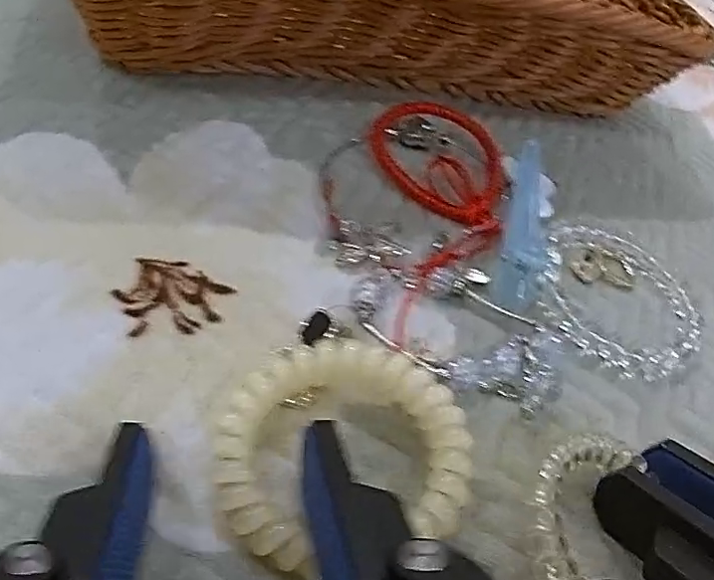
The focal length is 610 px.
The distance between the lens and the spot at pixel (x=536, y=551) is 123 millimeters.
The depth at the spot at pixel (x=454, y=556) is 82 millimeters.
The nearer to the camera, of the spot at pixel (x=180, y=111) and the spot at pixel (x=178, y=450), is the spot at pixel (x=178, y=450).
